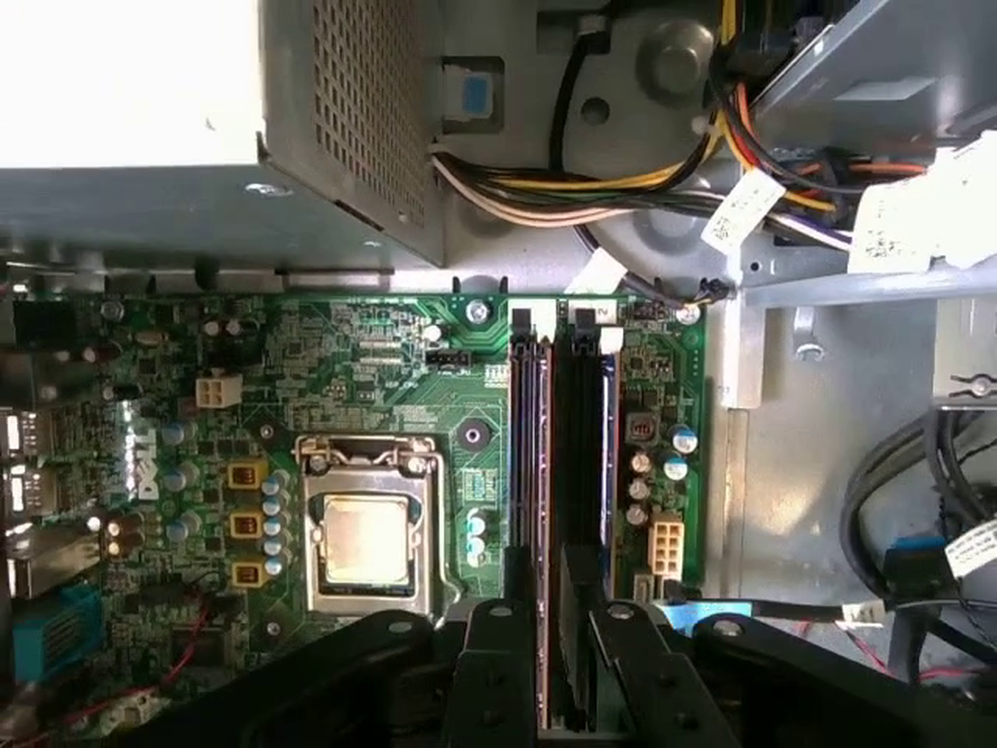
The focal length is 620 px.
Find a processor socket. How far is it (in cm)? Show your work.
Pixel: (371, 486)
Edge pixels: (305, 528), (439, 520)
Apparent span = √((439 − 305)² + (528 − 520)²) = 134 px
Actual span ≈ 4.8 cm
Distance from the camera = focal length × actual span ÷ apparent span = 620 × 4.8 ÷ 134 = 22.2 cm
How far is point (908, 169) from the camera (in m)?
0.204
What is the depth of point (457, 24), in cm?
21.5
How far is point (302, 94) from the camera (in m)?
0.083
